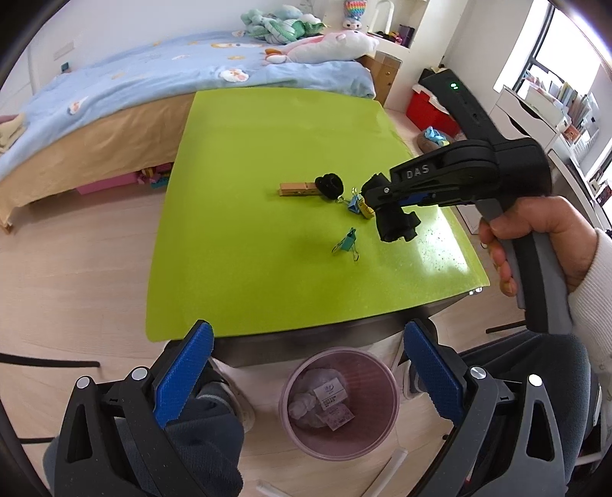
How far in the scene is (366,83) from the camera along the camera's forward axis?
52.4 cm

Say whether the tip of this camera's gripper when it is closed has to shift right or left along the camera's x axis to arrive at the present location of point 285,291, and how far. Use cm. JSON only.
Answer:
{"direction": "left", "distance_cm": 2.3}

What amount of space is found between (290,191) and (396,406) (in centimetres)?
39.4

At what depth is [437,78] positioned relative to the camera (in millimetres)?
122

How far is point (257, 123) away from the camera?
0.38m

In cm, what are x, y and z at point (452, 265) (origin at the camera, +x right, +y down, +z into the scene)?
(20.7, 0.9, 29.4)

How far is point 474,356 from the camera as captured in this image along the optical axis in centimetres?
31.9

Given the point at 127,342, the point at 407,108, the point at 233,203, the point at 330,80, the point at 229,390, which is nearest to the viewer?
the point at 233,203

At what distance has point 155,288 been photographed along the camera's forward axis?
0.22 meters

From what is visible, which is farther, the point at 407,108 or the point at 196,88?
the point at 407,108

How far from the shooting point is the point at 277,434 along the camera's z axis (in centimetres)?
44.5

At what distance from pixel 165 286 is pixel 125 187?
2.748 feet

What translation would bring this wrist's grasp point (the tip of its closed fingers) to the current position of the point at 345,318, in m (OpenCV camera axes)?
(0.037, 0.024, 0.096)

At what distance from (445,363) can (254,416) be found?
526mm

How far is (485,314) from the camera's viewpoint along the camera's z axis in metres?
0.74

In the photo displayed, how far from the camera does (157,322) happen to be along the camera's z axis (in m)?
0.20

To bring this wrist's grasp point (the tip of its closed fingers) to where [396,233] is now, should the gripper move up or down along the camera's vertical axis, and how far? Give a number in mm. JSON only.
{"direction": "up", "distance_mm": 61}

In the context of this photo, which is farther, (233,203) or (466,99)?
(233,203)

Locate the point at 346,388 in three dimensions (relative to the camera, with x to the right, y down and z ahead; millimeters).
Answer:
(91, 314, 503)

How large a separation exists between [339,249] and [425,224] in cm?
15.9

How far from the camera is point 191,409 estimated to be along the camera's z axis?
223mm

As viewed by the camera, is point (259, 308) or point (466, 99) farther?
point (259, 308)

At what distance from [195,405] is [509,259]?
1.254 ft

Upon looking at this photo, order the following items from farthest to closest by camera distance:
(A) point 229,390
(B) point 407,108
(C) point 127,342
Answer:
(B) point 407,108, (C) point 127,342, (A) point 229,390

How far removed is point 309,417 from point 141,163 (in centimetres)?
86.7

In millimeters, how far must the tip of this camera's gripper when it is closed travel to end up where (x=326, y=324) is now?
96

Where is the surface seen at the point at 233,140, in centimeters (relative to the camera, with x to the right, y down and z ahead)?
(-12.3, -19.3, 33.6)
